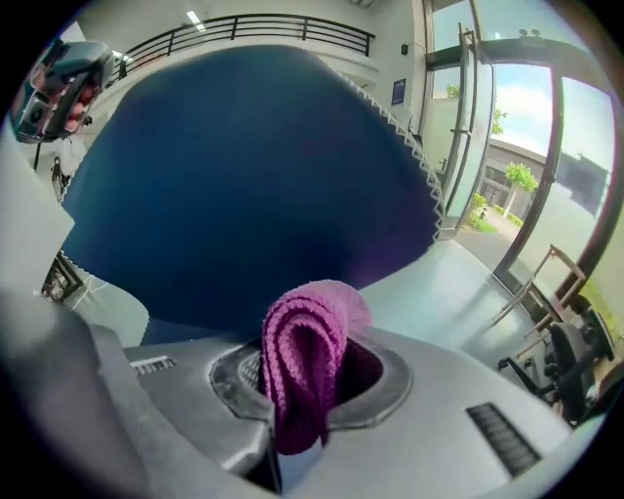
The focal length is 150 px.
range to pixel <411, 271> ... 107 centimetres
